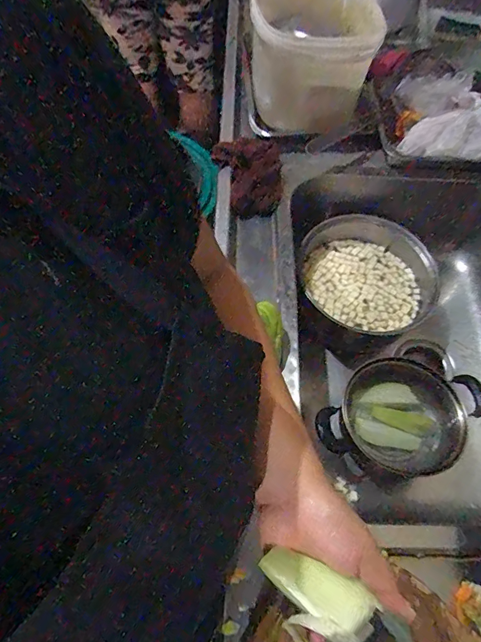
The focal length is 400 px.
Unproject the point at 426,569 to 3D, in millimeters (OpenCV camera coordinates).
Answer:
(209, 280, 433)

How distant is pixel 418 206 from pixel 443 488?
1.651 feet

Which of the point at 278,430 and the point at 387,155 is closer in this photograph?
the point at 278,430

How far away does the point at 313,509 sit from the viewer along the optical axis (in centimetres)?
28.1

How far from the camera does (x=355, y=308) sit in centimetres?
73.1

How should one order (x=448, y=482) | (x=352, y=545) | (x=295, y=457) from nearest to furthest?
(x=352, y=545) → (x=295, y=457) → (x=448, y=482)

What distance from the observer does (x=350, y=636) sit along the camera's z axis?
24.8 centimetres

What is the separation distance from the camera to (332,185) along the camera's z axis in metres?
0.768

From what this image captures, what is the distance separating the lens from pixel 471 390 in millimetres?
625

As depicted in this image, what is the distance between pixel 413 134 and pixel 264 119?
28.3 cm

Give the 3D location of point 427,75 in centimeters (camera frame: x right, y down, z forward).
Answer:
(33.7, -44.0, 73.5)

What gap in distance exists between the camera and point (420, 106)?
754 millimetres

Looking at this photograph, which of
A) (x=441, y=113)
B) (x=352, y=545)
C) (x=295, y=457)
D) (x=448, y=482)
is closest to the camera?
(x=352, y=545)

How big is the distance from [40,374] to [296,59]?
0.673 meters

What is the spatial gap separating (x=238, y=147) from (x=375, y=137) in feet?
0.820

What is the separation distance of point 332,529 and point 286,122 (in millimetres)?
709

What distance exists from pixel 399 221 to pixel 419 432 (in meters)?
0.394

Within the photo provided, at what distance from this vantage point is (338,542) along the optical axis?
0.270 m

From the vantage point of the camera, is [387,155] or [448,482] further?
[387,155]

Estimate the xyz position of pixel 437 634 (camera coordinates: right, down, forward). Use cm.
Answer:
(18.9, 30.0, 36.5)

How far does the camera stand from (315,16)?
2.350 ft

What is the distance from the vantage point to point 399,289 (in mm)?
750
